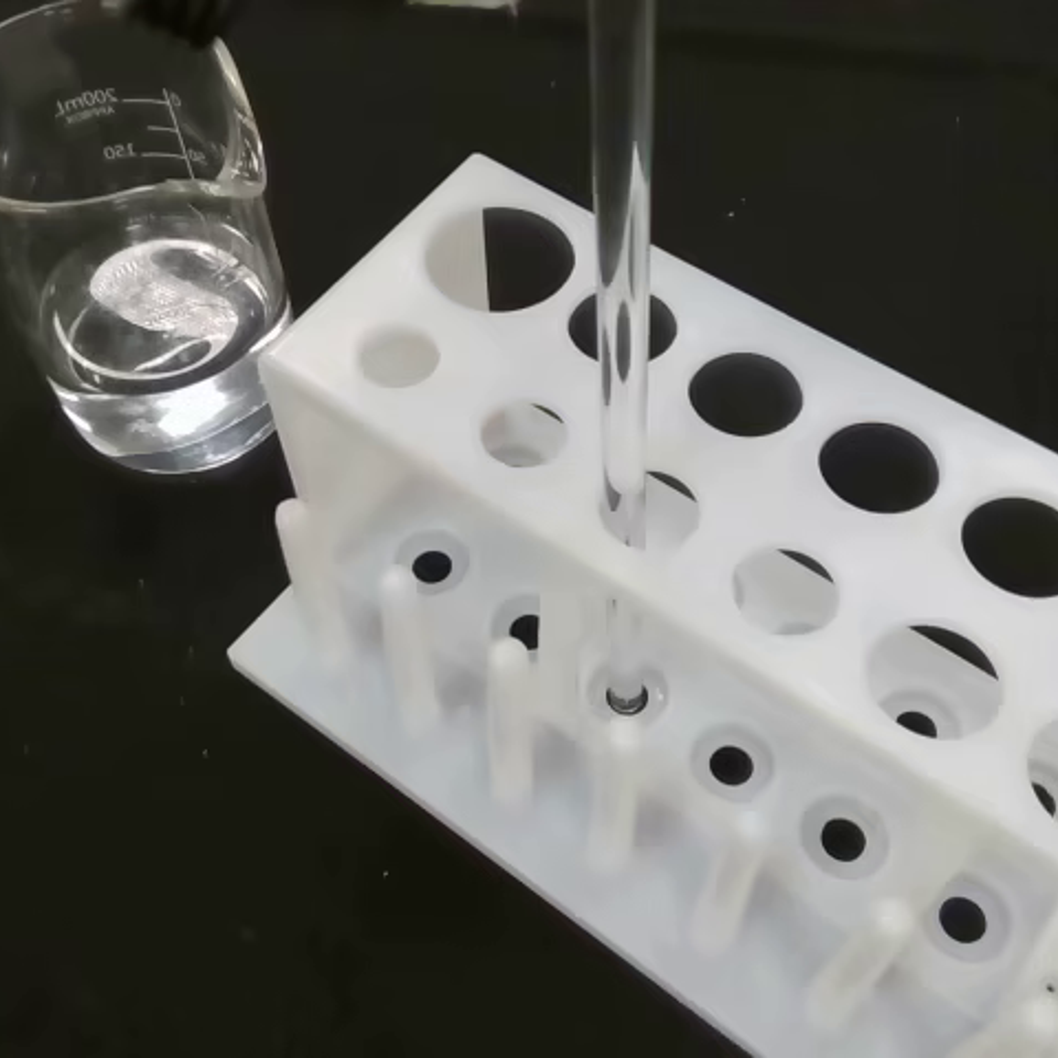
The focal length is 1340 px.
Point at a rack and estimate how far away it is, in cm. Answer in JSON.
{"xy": [792, 664], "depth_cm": 22.5}
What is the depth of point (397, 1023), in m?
0.282
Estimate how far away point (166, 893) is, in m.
0.297
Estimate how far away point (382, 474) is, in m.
0.321
